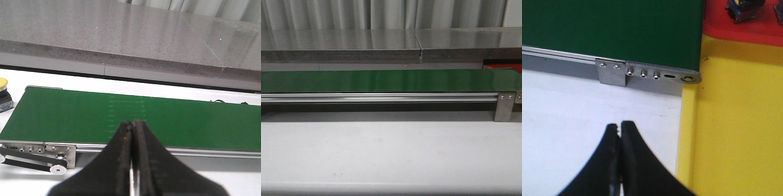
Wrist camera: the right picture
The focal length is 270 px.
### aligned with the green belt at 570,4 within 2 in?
No.

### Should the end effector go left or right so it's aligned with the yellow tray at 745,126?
Right.

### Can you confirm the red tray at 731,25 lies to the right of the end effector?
Yes.

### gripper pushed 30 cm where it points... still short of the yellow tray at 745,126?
No.

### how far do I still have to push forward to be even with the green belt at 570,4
0.226 m.

